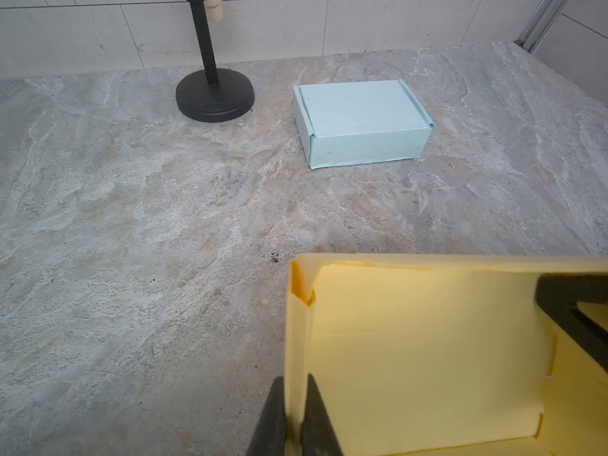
Please compare the surface at column 89, row 58 and the surface at column 360, row 161 and say which is nearer to the camera. Answer in JSON. Answer: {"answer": "surface at column 360, row 161"}
Do you think the surface at column 192, row 172 or the surface at column 67, row 352 is closer to the camera? Answer in JSON. Answer: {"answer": "surface at column 67, row 352"}
Give the 3D distance separating the surface at column 176, row 292 and the surface at column 89, row 58. In cm, please. Answer in JSON. Answer: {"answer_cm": 45.6}
